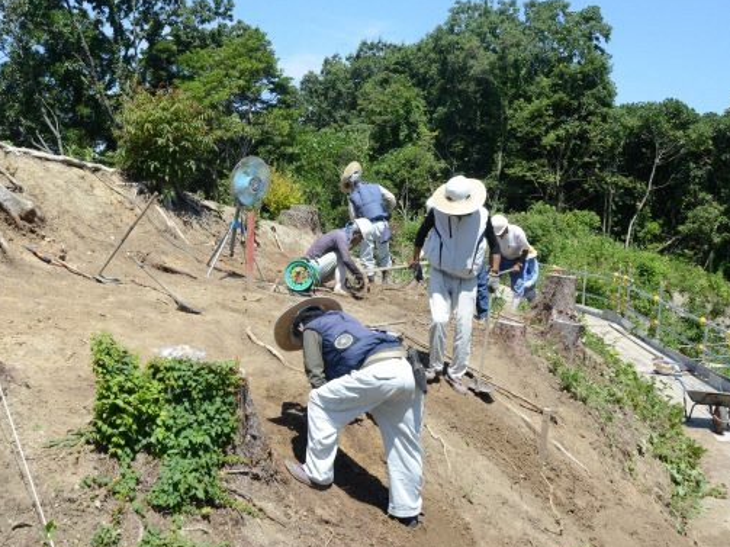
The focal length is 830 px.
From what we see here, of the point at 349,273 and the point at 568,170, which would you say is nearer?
the point at 349,273

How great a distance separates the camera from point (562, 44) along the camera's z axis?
32508 mm

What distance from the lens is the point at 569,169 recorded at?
31942 millimetres

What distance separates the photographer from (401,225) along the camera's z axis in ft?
78.1

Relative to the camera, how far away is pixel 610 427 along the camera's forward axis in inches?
348

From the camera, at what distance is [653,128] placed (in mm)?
29859

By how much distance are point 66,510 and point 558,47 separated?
103ft

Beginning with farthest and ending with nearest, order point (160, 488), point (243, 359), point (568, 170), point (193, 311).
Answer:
1. point (568, 170)
2. point (193, 311)
3. point (243, 359)
4. point (160, 488)

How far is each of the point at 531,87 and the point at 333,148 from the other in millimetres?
10189

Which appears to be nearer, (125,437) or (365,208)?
(125,437)

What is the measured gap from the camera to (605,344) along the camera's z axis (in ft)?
39.4

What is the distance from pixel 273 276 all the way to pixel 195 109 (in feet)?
10.9

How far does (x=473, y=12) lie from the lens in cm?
3616

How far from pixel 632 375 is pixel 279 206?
936 cm

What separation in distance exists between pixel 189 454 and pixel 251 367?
207 centimetres

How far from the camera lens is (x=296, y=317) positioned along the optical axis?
564 centimetres

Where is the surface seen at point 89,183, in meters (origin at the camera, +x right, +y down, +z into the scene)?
(-4.38, -1.43, 13.11)

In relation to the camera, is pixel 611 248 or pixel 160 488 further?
pixel 611 248

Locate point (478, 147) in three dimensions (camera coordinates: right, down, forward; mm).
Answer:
(4582, -5120, 33973)

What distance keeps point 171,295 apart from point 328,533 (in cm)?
454

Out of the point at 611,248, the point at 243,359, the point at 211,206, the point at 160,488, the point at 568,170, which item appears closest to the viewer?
the point at 160,488

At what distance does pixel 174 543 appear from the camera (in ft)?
14.1

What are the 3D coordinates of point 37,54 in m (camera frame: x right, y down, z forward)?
(-10.24, -6.84, 25.64)
